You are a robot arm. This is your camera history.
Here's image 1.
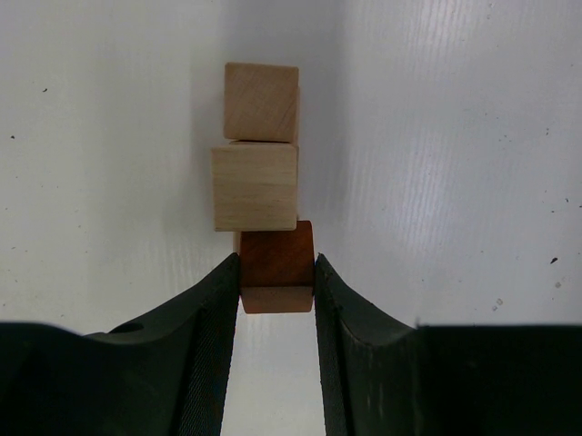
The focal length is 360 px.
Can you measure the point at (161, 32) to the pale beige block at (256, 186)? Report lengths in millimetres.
About 110 mm.

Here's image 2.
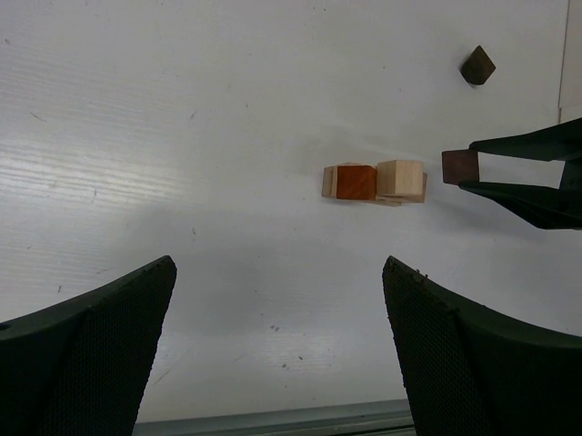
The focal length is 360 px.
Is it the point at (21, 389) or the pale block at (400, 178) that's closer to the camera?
The point at (21, 389).

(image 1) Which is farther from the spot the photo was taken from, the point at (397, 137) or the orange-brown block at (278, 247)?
The point at (397, 137).

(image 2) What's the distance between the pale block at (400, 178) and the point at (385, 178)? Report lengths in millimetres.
About 14 mm.

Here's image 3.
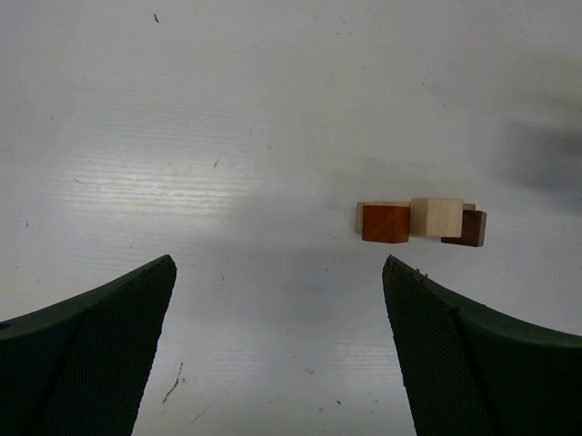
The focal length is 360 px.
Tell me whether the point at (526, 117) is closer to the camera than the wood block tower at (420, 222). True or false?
False.

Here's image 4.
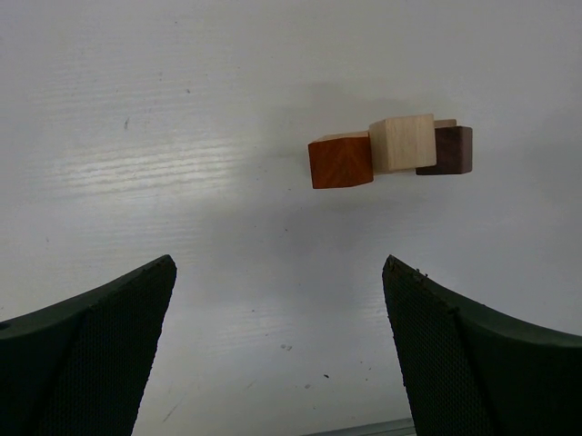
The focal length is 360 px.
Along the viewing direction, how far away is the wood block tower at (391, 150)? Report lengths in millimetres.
About 205 mm.

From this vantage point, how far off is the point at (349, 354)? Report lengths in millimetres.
About 299 mm.

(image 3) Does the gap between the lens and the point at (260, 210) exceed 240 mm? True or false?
True.

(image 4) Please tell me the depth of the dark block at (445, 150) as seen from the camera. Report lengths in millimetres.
About 224 mm.

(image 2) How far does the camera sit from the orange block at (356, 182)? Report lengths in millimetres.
About 309 mm.

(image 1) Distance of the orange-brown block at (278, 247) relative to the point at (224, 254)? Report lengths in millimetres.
About 74 mm.

